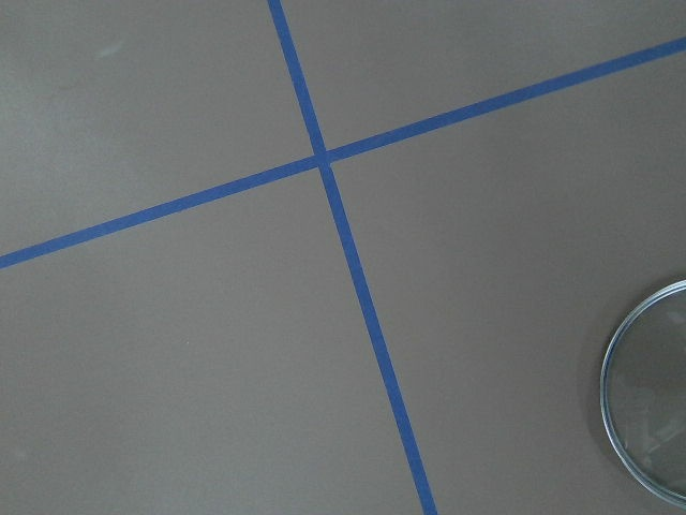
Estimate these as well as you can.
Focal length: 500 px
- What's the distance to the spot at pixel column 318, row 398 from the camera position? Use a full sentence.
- Seen from the camera, the spot at pixel column 318, row 398 lies at a depth of 39.5 centimetres.
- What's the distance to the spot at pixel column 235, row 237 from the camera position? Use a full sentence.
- Seen from the camera, the spot at pixel column 235, row 237 lies at a depth of 40.4 centimetres.
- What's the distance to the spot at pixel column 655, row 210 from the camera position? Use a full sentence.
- Seen from the camera, the spot at pixel column 655, row 210 lies at a depth of 38.2 centimetres.
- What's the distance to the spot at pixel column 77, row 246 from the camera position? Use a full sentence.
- Seen from the camera, the spot at pixel column 77, row 246 lies at a depth of 41.3 centimetres.
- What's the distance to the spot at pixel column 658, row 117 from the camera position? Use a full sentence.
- Seen from the camera, the spot at pixel column 658, row 117 lies at a depth of 38.4 centimetres.
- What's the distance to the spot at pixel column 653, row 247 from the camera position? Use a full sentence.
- Seen from the camera, the spot at pixel column 653, row 247 lies at a depth of 38.1 centimetres.
